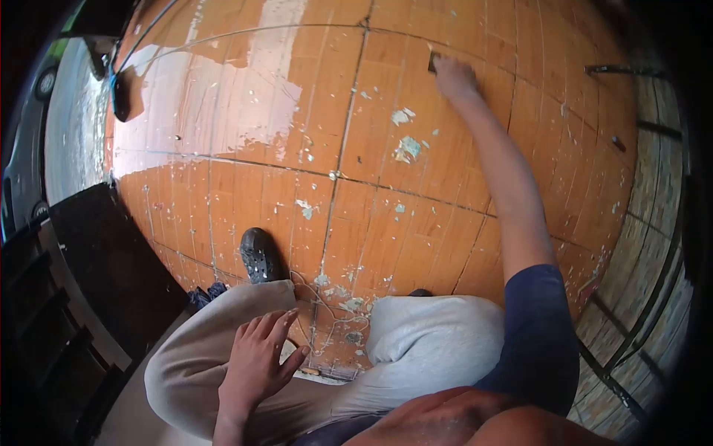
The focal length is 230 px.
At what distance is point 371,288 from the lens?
0.652 metres

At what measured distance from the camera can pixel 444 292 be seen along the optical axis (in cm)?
63.3

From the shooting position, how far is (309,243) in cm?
62.3

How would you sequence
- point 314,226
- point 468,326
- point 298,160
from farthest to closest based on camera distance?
point 314,226 > point 298,160 > point 468,326

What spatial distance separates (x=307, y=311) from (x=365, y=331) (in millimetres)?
206

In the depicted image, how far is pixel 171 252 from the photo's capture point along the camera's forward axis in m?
0.727

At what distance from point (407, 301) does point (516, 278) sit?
0.945 ft

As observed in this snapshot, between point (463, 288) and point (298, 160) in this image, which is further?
point (463, 288)

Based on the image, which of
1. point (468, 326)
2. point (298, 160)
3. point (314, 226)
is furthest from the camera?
point (314, 226)

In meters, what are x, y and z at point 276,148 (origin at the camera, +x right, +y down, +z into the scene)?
(-0.191, -0.201, 0.543)

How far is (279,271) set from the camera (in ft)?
2.043

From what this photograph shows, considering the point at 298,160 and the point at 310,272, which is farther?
the point at 310,272

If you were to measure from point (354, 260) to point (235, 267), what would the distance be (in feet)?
1.337

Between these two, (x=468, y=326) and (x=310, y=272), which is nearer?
(x=468, y=326)

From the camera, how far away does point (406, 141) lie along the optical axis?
1.639 feet

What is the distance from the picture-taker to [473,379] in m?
0.201

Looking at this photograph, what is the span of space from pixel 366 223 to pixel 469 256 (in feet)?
1.024

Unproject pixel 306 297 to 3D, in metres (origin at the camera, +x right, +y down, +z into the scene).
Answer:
(-0.141, 0.227, 0.692)

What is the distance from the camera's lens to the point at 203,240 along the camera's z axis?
680mm

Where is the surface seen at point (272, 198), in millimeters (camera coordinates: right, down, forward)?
(-211, -75, 590)

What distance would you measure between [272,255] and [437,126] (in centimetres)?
54.3

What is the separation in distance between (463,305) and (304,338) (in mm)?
662

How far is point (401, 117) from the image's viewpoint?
0.481m
